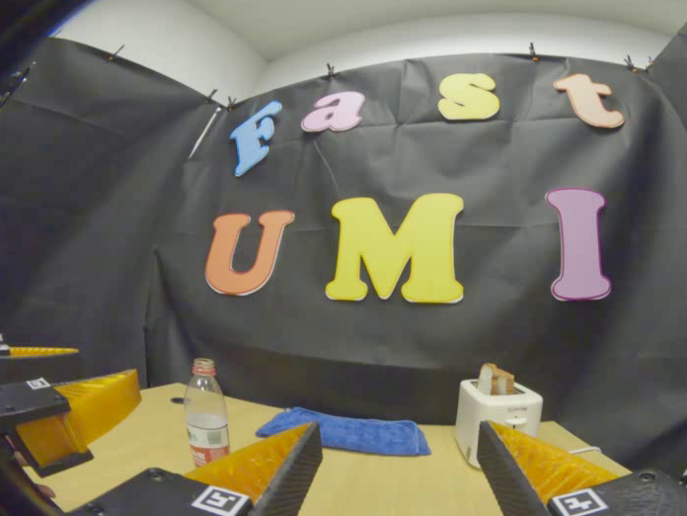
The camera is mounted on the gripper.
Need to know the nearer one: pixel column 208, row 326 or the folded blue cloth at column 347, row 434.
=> The folded blue cloth at column 347, row 434
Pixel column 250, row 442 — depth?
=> 51.9 cm
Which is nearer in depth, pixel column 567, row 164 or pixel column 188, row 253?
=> Pixel column 567, row 164
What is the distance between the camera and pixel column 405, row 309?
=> 72.2 cm
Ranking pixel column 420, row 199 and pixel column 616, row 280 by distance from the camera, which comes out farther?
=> Pixel column 420, row 199
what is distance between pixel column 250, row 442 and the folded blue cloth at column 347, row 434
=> 21.1 cm
